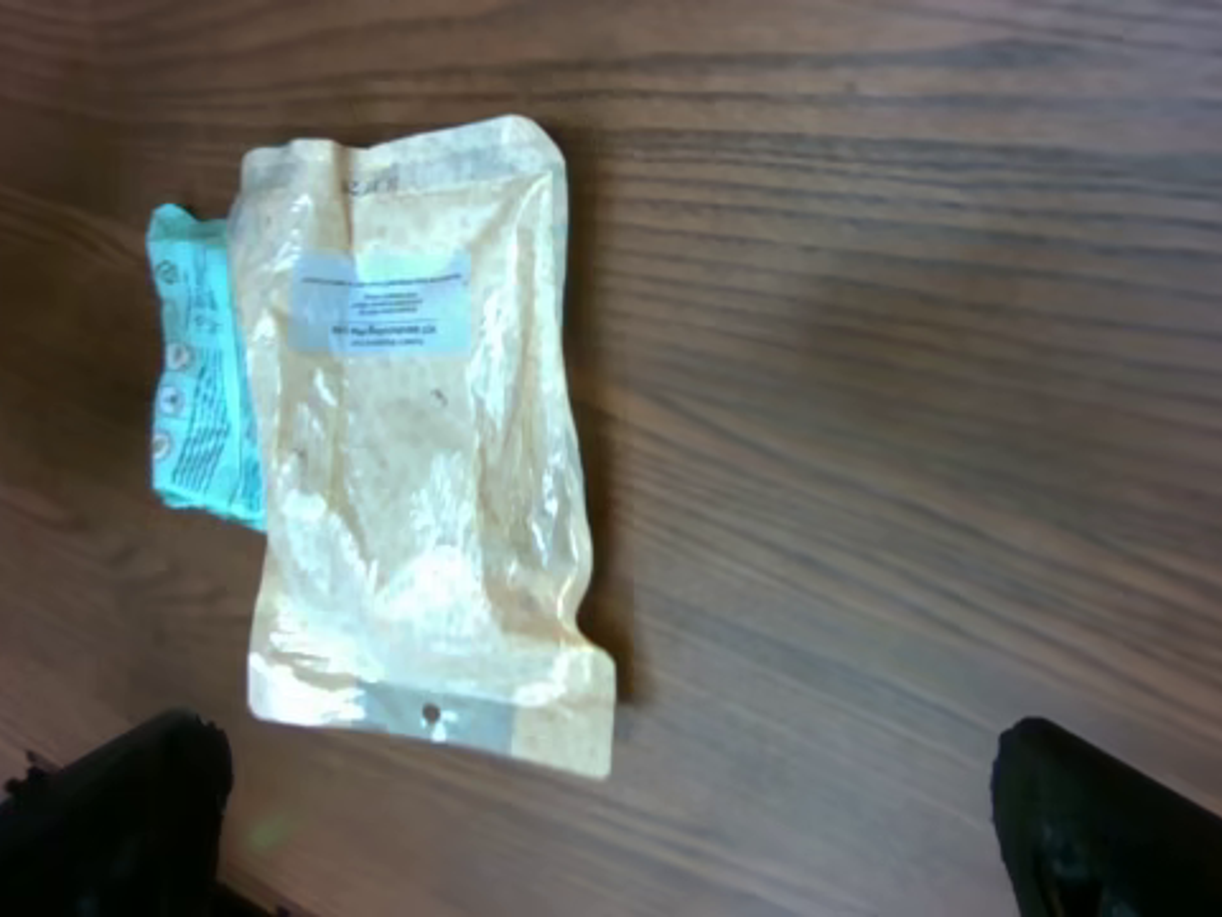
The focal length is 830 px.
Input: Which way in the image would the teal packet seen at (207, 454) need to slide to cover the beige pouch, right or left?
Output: right
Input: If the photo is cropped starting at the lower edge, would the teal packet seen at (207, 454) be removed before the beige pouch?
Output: yes
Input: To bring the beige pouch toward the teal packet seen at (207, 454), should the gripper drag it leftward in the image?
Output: yes
